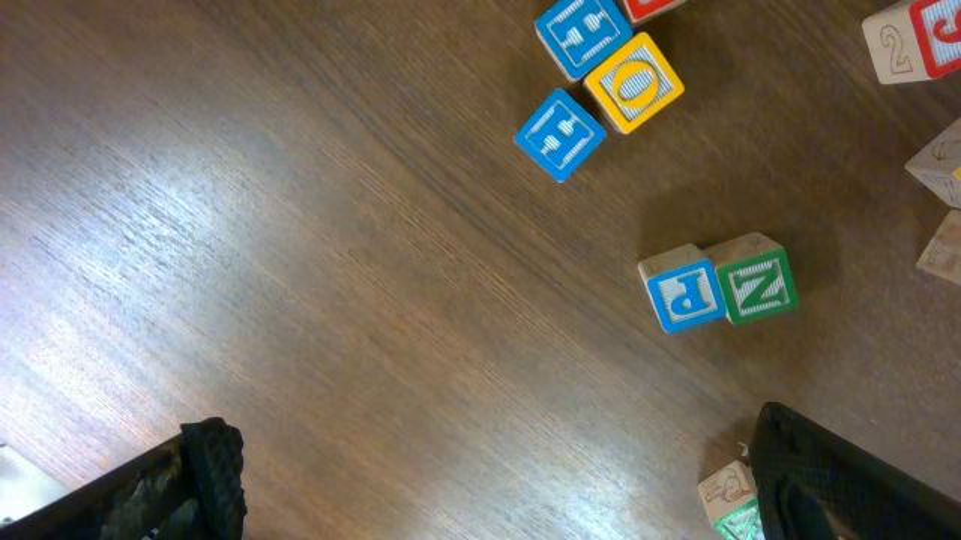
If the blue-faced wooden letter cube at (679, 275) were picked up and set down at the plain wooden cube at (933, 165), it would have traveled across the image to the right.
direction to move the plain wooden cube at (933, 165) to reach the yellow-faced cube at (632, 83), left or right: left
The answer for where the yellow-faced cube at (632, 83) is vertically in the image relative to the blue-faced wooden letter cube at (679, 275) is up.
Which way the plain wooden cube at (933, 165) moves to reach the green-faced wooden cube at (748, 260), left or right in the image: left.
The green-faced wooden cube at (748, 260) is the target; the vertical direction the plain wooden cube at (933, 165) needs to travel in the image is down.
